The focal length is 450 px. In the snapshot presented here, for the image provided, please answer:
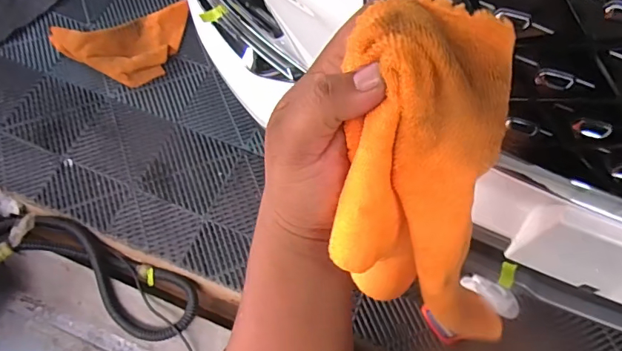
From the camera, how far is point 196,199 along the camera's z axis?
107.3 cm

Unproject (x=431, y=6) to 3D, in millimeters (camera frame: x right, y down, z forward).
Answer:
(55, -77, 207)

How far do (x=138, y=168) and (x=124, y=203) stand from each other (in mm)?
98

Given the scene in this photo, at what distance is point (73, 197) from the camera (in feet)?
3.523

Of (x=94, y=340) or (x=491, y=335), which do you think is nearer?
(x=491, y=335)

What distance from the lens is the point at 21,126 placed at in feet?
3.788

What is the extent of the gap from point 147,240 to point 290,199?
2.897ft

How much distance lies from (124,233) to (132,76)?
44.2 cm

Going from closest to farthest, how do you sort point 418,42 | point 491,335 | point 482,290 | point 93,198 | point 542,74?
1. point 418,42
2. point 542,74
3. point 491,335
4. point 482,290
5. point 93,198

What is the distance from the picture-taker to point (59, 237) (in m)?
1.026

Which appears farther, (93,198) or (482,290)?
(93,198)

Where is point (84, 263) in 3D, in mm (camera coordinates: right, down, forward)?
(-516, 200, 1000)

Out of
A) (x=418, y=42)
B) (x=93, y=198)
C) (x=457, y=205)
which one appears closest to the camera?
(x=418, y=42)

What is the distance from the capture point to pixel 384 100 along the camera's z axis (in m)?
0.208

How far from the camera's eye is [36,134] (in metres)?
1.150

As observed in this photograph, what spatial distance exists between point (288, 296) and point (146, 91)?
3.534 ft

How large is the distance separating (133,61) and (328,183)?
3.787 ft

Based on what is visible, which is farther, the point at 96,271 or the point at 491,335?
the point at 96,271

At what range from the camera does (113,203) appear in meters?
1.068

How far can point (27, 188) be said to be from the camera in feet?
3.541

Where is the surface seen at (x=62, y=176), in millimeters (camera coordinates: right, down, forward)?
(-615, 2, 1093)

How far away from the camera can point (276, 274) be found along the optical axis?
274 millimetres

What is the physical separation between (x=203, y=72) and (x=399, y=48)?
1137mm
